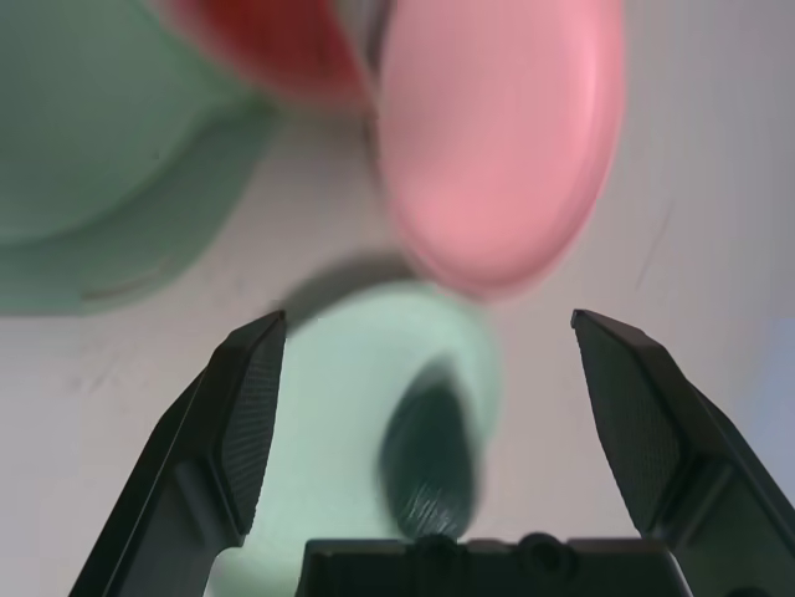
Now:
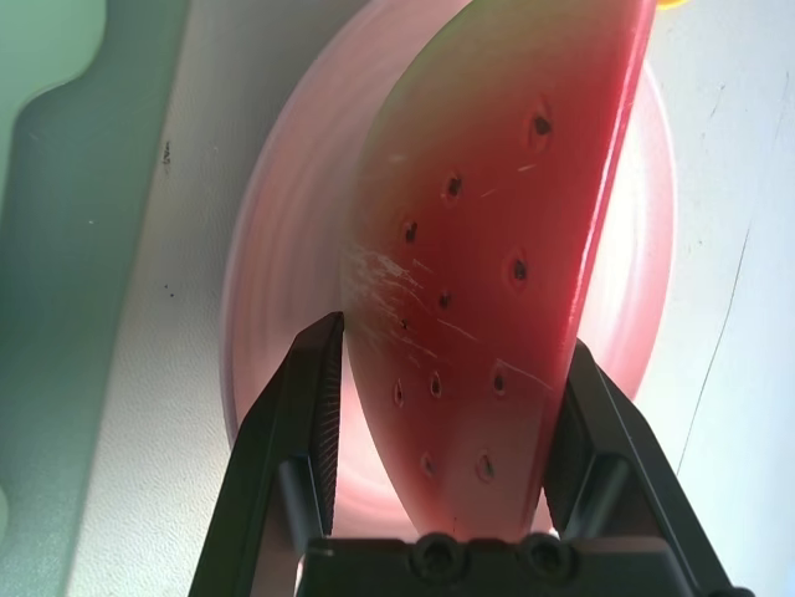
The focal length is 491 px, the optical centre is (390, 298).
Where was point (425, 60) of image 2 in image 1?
out of view
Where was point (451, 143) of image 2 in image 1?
out of view
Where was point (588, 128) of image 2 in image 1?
out of view
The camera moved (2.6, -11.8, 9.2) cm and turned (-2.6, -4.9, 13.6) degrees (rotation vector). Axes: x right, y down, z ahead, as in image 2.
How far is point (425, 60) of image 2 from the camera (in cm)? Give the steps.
In image 1: out of view, so can't triangulate
Depth by eye ~ 10.4 cm
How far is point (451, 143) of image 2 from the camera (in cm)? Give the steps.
In image 1: out of view, so can't triangulate
Depth by eye ~ 9.9 cm
